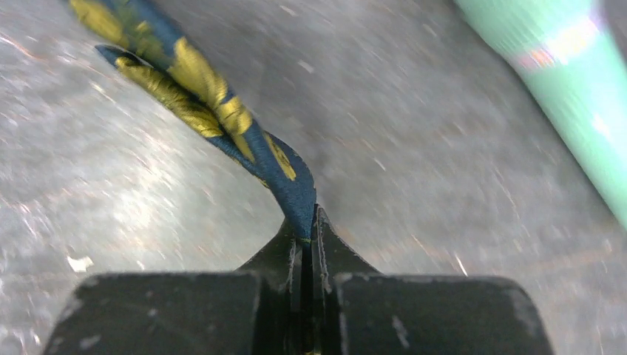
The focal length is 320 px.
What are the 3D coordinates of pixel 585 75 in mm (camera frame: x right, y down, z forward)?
(117, -44, 136)

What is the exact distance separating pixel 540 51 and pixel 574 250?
138 mm

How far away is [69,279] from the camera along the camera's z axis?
16.7cm

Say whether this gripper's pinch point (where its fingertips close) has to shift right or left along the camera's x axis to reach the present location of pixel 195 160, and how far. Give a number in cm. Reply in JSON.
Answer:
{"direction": "left", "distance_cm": 5.7}

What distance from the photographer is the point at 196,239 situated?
0.170m

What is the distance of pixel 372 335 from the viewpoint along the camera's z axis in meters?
0.030

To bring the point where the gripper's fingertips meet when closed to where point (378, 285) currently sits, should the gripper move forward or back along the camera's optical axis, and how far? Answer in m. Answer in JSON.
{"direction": "back", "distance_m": 0.117}

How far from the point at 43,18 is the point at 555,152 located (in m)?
0.265

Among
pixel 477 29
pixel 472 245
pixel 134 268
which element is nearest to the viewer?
pixel 477 29

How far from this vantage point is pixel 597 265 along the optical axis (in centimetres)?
20.5

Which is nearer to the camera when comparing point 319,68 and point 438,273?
point 319,68

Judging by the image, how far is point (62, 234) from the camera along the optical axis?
6.33 inches

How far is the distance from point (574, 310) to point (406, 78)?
7.72 inches

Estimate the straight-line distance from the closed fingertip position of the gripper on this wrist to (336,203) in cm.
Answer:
2.8

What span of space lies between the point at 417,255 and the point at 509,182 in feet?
0.221

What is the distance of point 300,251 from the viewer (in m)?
0.093

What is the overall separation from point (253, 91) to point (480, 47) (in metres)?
0.117

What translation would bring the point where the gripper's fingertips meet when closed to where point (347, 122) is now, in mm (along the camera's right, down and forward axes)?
(20, -45, 14)

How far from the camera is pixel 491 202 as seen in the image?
0.185m

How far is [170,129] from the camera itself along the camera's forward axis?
15.4cm

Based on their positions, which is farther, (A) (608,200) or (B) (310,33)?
(A) (608,200)

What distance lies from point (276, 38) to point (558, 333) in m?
0.260

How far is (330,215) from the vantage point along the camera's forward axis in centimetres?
17.5

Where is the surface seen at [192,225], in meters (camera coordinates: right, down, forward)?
(-0.063, 0.025, 0.167)

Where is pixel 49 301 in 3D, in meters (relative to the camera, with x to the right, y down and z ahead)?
(-0.140, 0.065, 0.169)

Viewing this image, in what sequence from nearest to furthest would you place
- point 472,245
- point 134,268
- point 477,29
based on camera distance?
point 477,29 → point 134,268 → point 472,245

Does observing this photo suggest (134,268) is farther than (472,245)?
No
